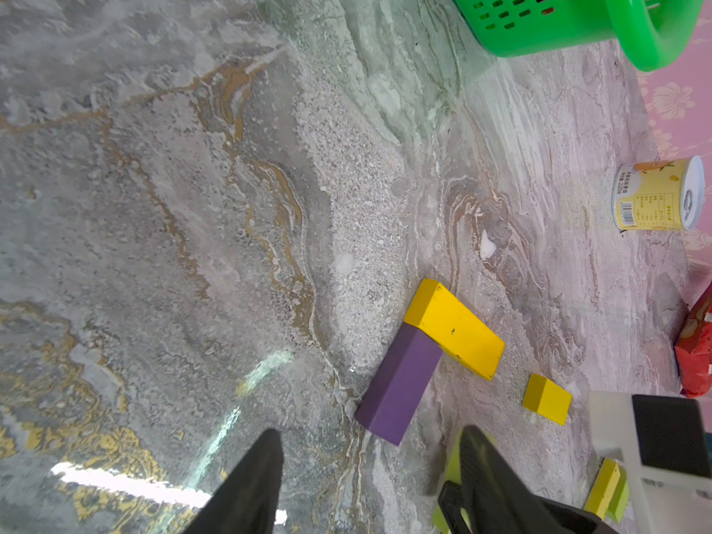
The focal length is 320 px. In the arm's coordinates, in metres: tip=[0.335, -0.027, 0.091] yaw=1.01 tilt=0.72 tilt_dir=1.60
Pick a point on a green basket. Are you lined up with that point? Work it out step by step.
Green basket: pixel (562, 10)
Where the gripper would land if it went straight down: (278, 356)
Offset right in the image ≈ 0.133 m
Offset up in the image ≈ 0.163 m
Image right, in the arm's axes = (cos(yaw), sin(yaw)) = (cos(1.01), sin(1.01)) = (0.532, 0.847)
Image up, in the arm's axes = (-sin(yaw), cos(yaw)) = (-0.847, 0.532)
Move = offset right · image right + offset up · image up = 0.133 · (0.532, 0.847) + 0.163 · (-0.847, 0.532) = (-0.067, 0.199) m
Goal = tip + move = (0.335, -0.027) + (-0.067, 0.199) = (0.268, 0.172) m
Distance to move = √((-0.067)² + 0.199²) = 0.210 m
Lined up (within 0.02 m)? 0.210 ≥ 0.02, so no
